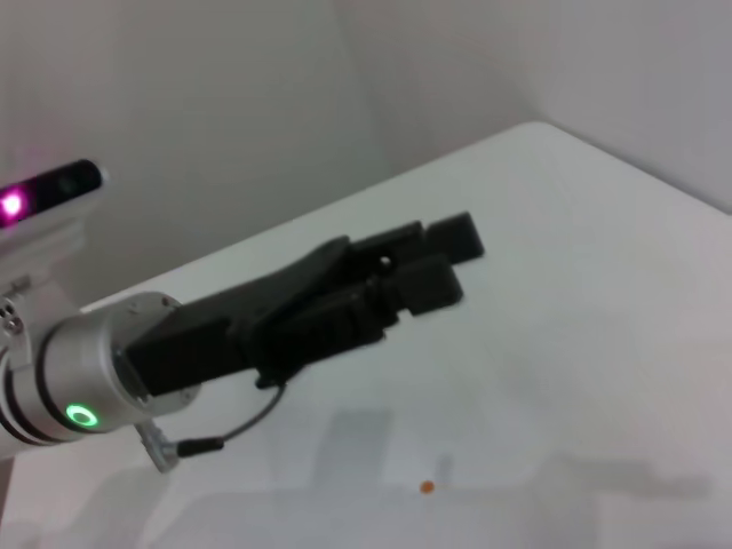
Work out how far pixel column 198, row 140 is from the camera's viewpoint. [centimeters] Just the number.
96.2
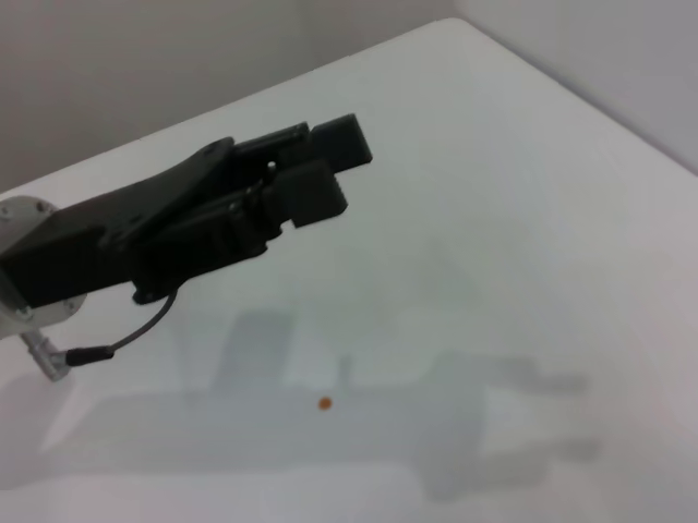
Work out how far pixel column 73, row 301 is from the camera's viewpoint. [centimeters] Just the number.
31.5
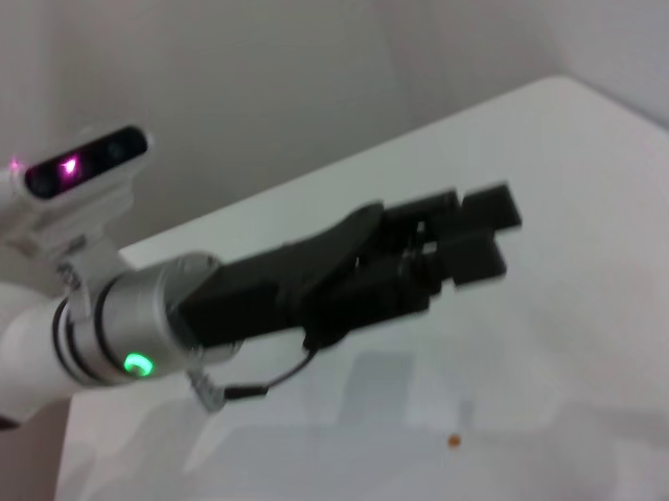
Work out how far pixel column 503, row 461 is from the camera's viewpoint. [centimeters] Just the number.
37.0
